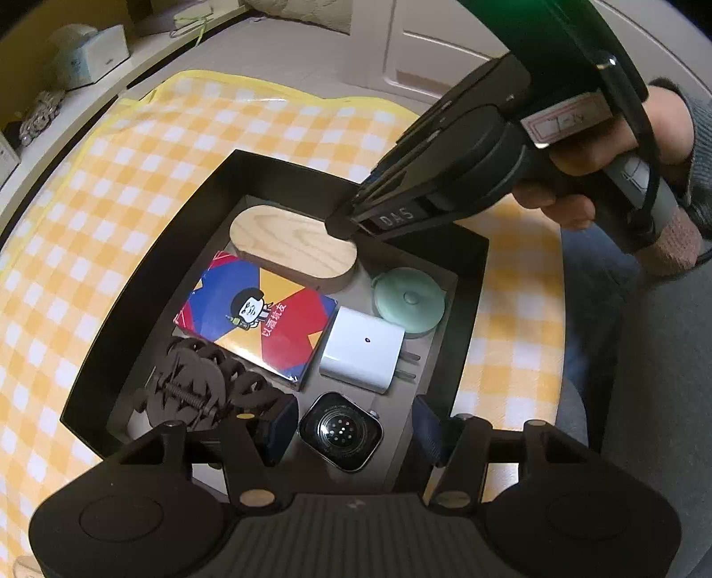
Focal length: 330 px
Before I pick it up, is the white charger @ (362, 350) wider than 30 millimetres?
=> yes
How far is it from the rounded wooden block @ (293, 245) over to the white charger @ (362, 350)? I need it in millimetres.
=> ~85 millimetres
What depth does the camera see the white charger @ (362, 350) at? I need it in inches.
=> Close to 7.6 inches.
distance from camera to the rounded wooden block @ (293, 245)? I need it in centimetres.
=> Approximately 21.6 centimetres.
